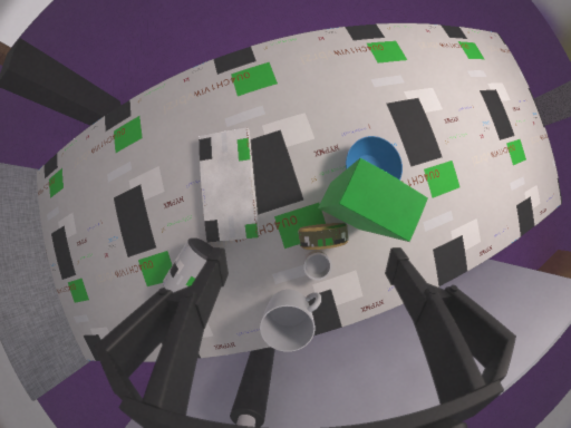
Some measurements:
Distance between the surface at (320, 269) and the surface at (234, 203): 20.4 cm
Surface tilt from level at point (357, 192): 0 deg
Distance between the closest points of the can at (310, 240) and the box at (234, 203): 7.5 cm
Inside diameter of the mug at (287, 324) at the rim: 8.6 cm
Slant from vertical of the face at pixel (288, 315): 90 deg
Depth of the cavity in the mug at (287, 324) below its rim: 8.8 cm
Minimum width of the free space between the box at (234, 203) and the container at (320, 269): 9.4 cm
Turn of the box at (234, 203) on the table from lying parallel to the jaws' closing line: 83 deg
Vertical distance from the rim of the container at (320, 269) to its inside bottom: 2.9 cm
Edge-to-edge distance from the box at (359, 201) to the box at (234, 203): 11.5 cm
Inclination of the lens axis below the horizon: 88 deg
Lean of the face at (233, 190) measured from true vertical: 90 deg
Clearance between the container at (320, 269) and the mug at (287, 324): 2.3 cm
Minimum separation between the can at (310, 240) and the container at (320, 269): 1.2 cm
